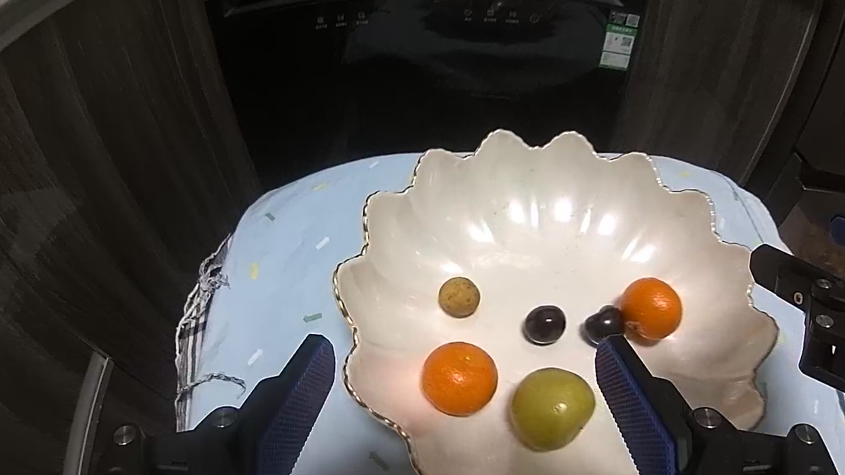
Prompt: Adding atmospheric haze in post, where far objects fade toward gray, which of the black dishwasher or the small tan fruit at pixel (458, 297) would fade more toward gray?
Response: The black dishwasher

Prompt: Suppose the small tan fruit at pixel (458, 297) and the black dishwasher traded spots. Would the small tan fruit at pixel (458, 297) then be farther from the camera than the black dishwasher?
Response: Yes

Prompt: Someone behind the camera has a finger on the black dishwasher. Should I tell them to slide it right or left to reach the green fruit at pixel (550, 408)?
Response: Right

